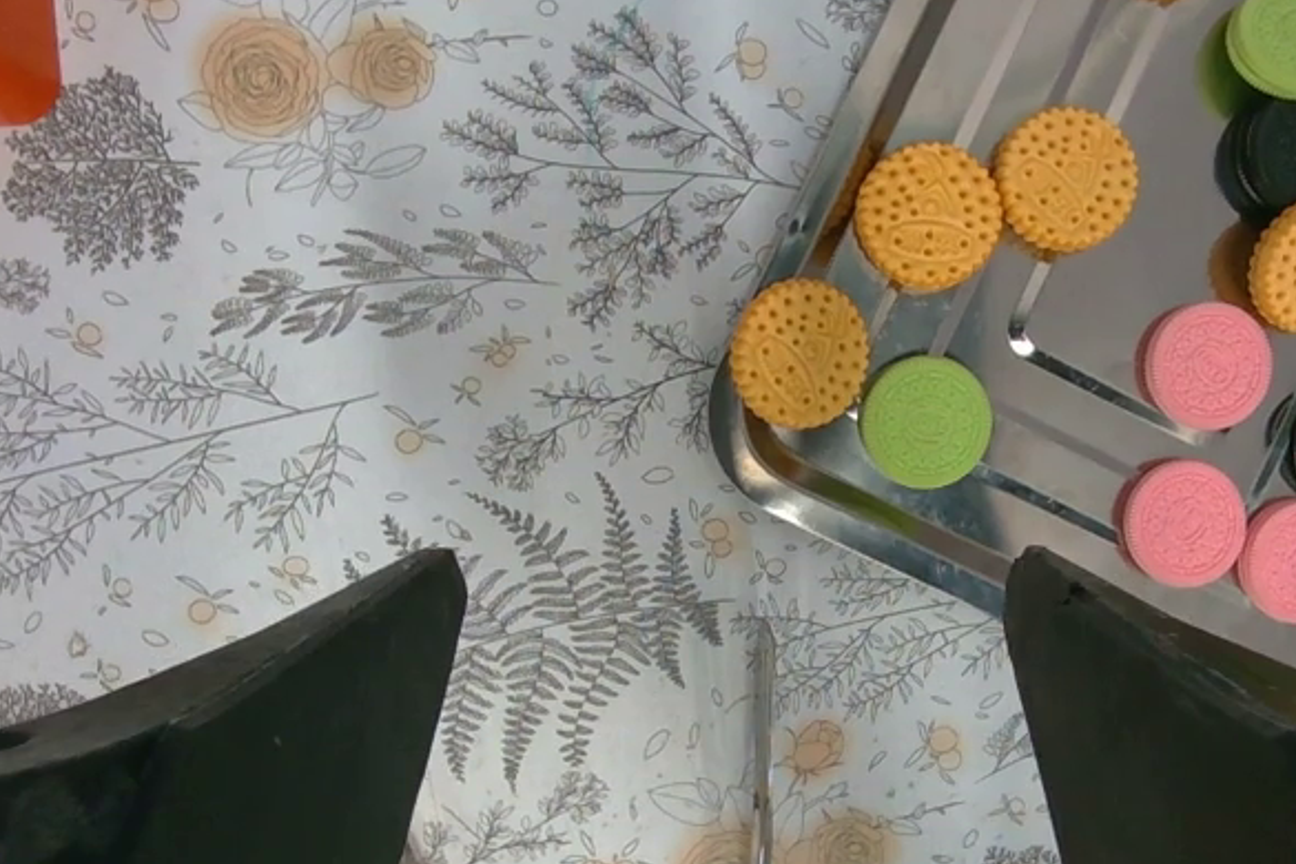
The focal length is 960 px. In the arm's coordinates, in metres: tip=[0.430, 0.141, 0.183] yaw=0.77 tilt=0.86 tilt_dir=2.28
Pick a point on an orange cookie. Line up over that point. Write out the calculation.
Orange cookie: at (929, 218)
Where the gripper would land: (694, 499)
Gap right in the image ≈ 0.078 m
Gap up in the image ≈ 0.093 m
Image right, in the arm's axes = (cos(yaw), sin(yaw)) = (cos(0.77), sin(0.77)) = (0.718, 0.696)
Image up, in the arm's axes = (-sin(yaw), cos(yaw)) = (-0.696, 0.718)
Move = gap right · image right + gap up · image up = 0.078 · (0.718, 0.696) + 0.093 · (-0.696, 0.718) = (-0.009, 0.121) m
New position = tip + move = (0.430, 0.141) + (-0.009, 0.121) = (0.421, 0.262) m
Distance to move = √((-0.009)² + 0.121²) = 0.121 m
Lined up before moving (within 0.02 m)? 0.121 ≥ 0.02, so no
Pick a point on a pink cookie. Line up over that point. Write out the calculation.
Pink cookie: at (1184, 512)
Where the gripper would land: (694, 499)
Gap right in the image ≈ 0.171 m
Gap up in the image ≈ -0.005 m
Image right, in the arm's axes = (cos(yaw), sin(yaw)) = (cos(0.77), sin(0.77)) = (0.718, 0.696)
Image up, in the arm's axes = (-sin(yaw), cos(yaw)) = (-0.696, 0.718)
Move = gap right · image right + gap up · image up = 0.171 · (0.718, 0.696) + (-0.005) · (-0.696, 0.718) = (0.126, 0.115) m
New position = tip + move = (0.430, 0.141) + (0.126, 0.115) = (0.556, 0.256) m
Distance to move = √(0.126² + 0.115²) = 0.171 m
Lined up before moving (within 0.02 m)? 0.171 ≥ 0.02, so no
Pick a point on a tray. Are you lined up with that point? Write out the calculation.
Tray: at (1026, 25)
Where the gripper would land: (694, 499)
Gap right in the image ≈ 0.116 m
Gap up in the image ≈ 0.164 m
Image right, in the arm's axes = (cos(yaw), sin(yaw)) = (cos(0.77), sin(0.77)) = (0.718, 0.696)
Image up, in the arm's axes = (-sin(yaw), cos(yaw)) = (-0.696, 0.718)
Move = gap right · image right + gap up · image up = 0.116 · (0.718, 0.696) + 0.164 · (-0.696, 0.718) = (-0.031, 0.198) m
New position = tip + move = (0.430, 0.141) + (-0.031, 0.198) = (0.399, 0.339) m
Distance to move = √((-0.031)² + 0.198²) = 0.200 m
Lined up (within 0.02 m)? 0.200 ≥ 0.02, so no
